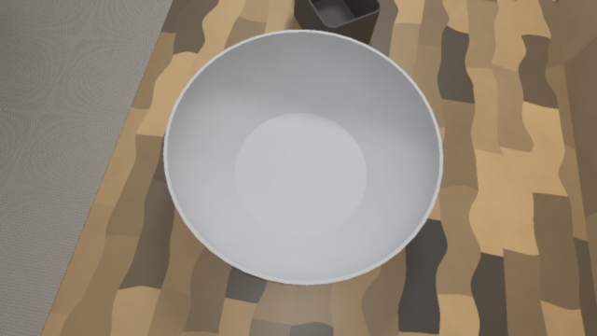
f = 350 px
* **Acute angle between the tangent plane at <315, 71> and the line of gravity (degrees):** 33
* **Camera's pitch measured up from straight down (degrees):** 21
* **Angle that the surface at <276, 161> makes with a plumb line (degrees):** 90
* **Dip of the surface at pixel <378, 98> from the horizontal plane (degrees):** 59
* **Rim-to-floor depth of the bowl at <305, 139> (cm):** 8.1
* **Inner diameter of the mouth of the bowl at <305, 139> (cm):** 24.7
